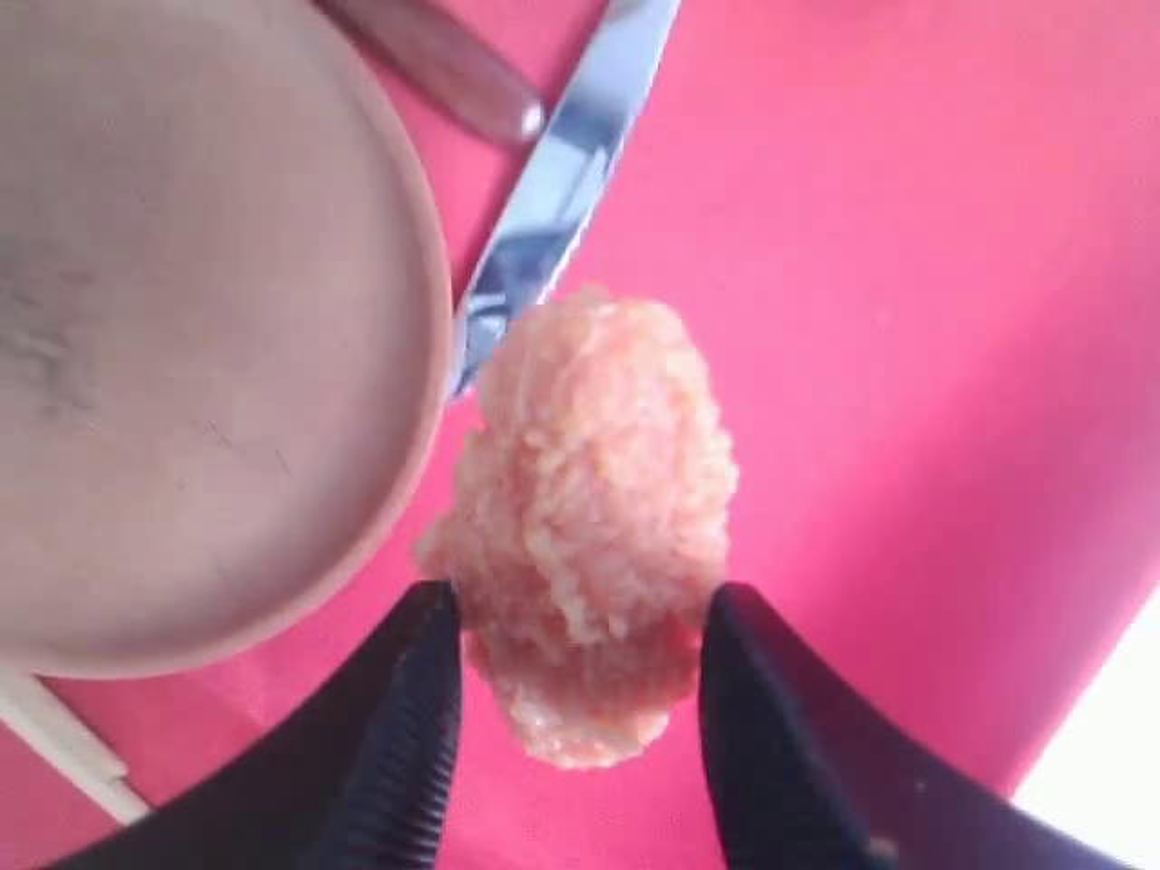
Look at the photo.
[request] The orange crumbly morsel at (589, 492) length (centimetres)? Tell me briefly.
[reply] The span of the orange crumbly morsel at (589, 492) along its longest direction is 5.9 centimetres.
